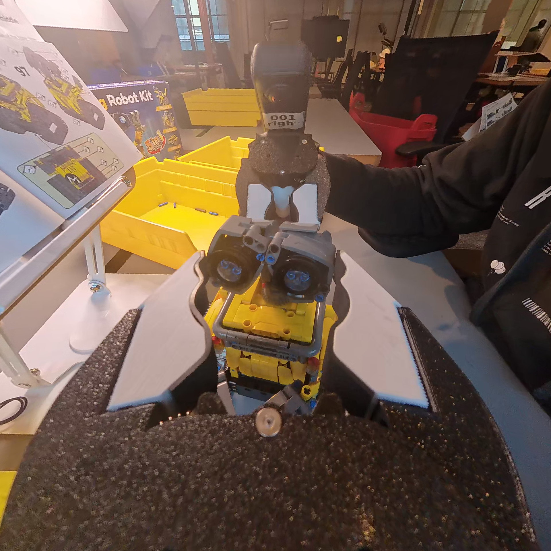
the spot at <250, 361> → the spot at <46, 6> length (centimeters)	70
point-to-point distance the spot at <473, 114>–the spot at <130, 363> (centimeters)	439
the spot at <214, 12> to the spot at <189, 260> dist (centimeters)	639
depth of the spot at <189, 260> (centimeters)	12
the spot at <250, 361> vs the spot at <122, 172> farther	spot at <122, 172>
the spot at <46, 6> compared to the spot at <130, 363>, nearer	spot at <130, 363>
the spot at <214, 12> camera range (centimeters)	422
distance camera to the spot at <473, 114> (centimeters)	295
